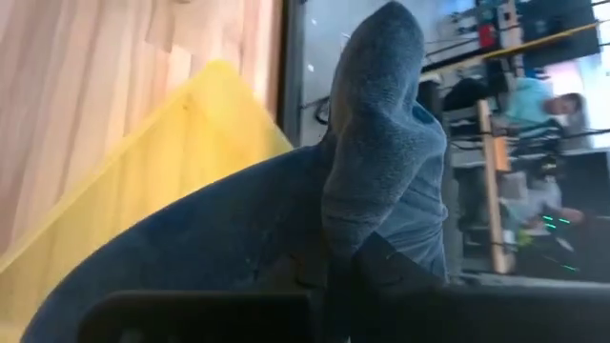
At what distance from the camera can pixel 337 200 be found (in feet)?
0.28

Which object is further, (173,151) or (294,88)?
(294,88)

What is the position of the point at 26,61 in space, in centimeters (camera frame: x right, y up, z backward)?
(-20.4, 8.2, -22.5)

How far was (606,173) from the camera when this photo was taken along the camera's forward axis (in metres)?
2.55

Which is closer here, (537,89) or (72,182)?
(72,182)

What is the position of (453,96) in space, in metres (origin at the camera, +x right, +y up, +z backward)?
(1.356, 0.695, -2.795)

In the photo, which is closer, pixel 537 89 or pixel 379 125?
pixel 379 125

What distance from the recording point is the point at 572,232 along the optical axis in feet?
8.21

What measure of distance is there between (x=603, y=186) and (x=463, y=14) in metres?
2.13

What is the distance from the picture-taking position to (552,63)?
267.3 centimetres

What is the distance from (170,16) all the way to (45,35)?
11.8 cm

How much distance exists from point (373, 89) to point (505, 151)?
2.89 metres

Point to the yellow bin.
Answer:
(143, 210)

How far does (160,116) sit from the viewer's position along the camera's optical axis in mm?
302

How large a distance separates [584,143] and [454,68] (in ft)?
4.23

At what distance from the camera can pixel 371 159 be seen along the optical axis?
3.29 inches

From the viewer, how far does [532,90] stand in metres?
2.87

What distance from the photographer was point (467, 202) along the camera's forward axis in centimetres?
280.6
